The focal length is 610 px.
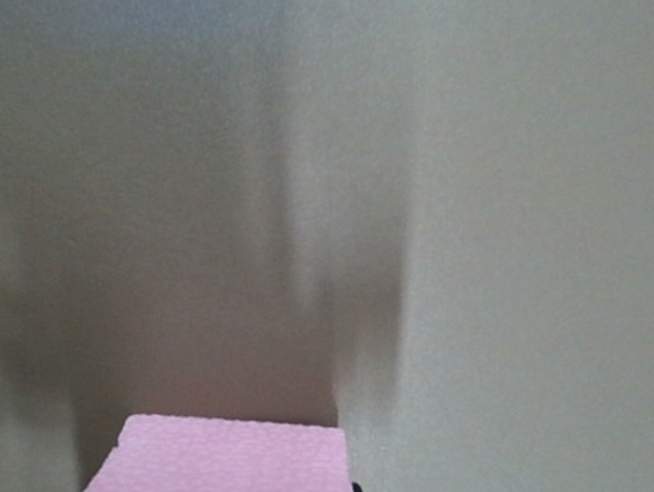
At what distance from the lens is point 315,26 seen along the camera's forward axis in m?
0.15

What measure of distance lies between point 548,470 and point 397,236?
0.283 ft

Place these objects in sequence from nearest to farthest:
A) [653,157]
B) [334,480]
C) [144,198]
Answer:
[334,480] < [144,198] < [653,157]

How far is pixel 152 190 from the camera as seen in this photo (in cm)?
15.3

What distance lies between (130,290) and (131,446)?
0.133 feet

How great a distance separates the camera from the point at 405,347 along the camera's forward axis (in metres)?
0.17

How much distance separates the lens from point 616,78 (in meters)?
0.17

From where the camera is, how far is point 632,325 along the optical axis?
18.1 cm

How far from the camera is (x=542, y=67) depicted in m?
0.17

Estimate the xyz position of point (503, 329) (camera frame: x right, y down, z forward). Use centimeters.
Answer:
(4.9, 2.4, 17.4)

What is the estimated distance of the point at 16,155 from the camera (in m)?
0.15

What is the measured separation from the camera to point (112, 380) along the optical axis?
0.520 ft

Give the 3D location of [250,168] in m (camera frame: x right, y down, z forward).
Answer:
(-0.020, -0.019, 0.157)

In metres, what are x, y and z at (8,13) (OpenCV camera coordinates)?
(-0.075, -0.055, 0.142)

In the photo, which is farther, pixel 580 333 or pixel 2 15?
pixel 580 333

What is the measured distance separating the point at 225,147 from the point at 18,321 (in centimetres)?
7.1

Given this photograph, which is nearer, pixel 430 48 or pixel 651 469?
pixel 430 48

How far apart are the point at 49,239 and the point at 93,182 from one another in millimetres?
19

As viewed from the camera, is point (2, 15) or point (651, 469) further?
point (651, 469)

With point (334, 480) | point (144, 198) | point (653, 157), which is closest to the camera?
point (334, 480)

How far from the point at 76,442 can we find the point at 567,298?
5.59 inches

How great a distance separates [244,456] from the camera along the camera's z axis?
0.14 m

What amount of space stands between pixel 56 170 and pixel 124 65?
31mm
